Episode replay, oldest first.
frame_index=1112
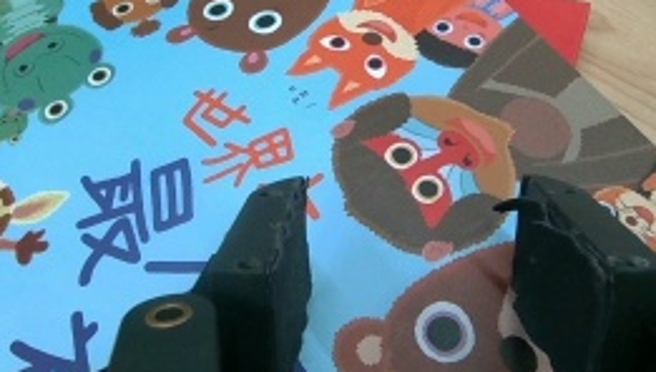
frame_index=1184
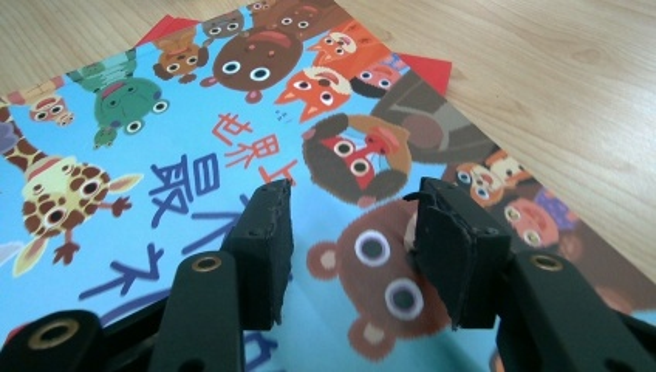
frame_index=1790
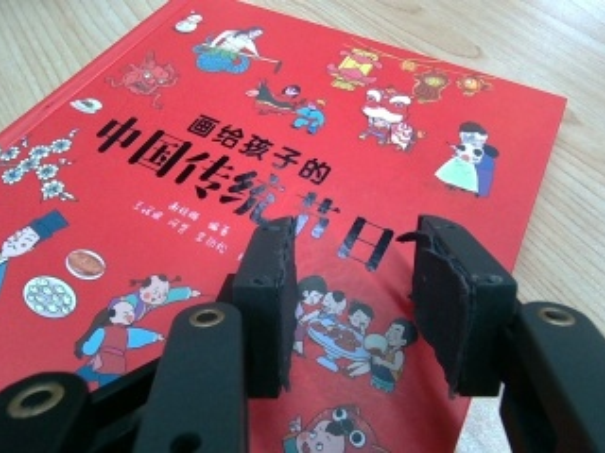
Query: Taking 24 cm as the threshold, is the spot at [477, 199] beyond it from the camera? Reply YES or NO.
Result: NO
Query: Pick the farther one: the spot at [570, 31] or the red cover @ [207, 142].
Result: spot at [570, 31]
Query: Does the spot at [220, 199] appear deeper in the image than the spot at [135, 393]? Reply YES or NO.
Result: YES
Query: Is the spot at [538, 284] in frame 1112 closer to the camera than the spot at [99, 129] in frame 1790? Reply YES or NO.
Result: YES
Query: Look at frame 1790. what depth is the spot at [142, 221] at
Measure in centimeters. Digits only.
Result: 12.7
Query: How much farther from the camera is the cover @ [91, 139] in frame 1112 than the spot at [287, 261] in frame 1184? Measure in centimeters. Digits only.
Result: 4.9
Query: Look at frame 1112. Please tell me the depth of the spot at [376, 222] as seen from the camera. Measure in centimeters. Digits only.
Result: 11.9
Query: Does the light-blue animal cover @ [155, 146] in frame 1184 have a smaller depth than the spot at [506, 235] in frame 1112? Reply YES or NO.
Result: NO
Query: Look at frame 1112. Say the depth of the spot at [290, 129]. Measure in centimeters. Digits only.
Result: 13.5
